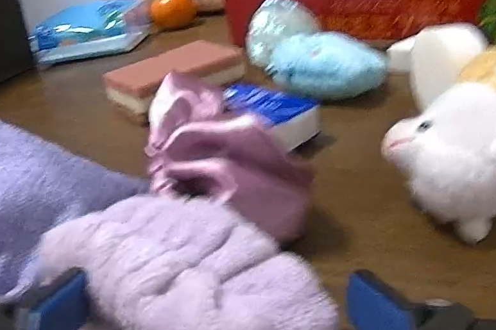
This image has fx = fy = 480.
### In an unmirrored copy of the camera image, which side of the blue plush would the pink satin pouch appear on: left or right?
left

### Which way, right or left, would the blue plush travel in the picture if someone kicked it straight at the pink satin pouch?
left

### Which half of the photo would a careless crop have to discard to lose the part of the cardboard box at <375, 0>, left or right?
right

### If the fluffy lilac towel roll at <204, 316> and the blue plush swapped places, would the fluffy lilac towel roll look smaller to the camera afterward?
yes

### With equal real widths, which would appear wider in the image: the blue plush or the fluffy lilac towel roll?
the fluffy lilac towel roll

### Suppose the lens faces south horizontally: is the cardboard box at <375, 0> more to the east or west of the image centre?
west

